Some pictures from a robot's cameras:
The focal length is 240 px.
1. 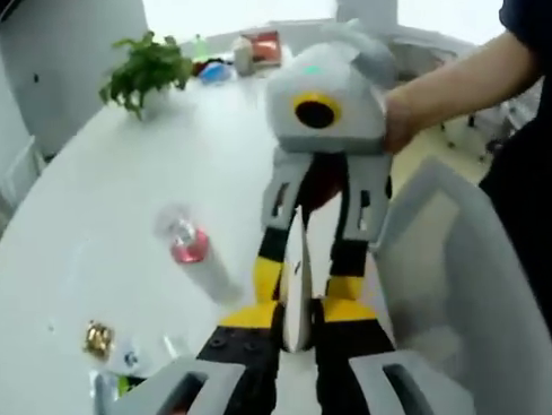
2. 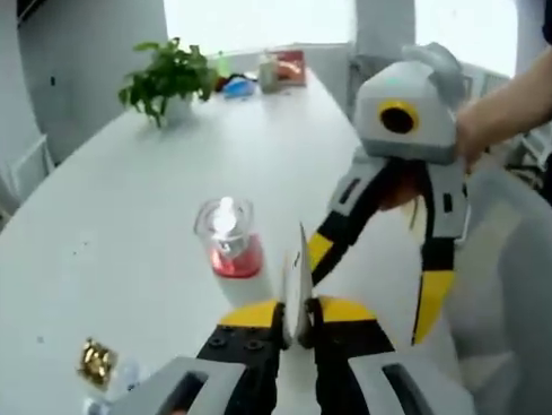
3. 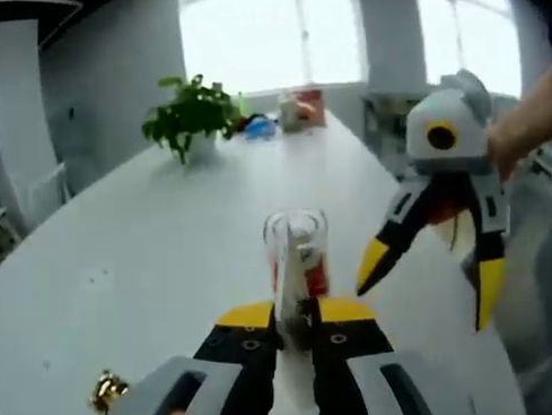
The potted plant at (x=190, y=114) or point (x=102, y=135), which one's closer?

The potted plant at (x=190, y=114)

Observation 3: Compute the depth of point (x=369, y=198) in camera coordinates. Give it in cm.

48.1 cm

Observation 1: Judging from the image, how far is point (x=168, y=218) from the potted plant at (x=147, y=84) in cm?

70.7 cm

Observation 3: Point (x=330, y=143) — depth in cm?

85.0 cm

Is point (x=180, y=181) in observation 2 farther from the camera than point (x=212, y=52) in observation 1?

Nope

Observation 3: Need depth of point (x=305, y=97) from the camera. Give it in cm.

124.8 cm

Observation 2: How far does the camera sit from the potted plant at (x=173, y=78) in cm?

66.2 cm

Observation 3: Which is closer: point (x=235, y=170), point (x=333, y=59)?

Point (x=235, y=170)

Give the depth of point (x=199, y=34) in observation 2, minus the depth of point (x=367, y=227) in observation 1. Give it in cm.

159.6 cm

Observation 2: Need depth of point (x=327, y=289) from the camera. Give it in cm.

28.8 cm

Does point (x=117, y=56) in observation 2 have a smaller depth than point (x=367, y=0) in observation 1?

Nope

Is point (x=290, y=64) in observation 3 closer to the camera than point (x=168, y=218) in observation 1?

Nope

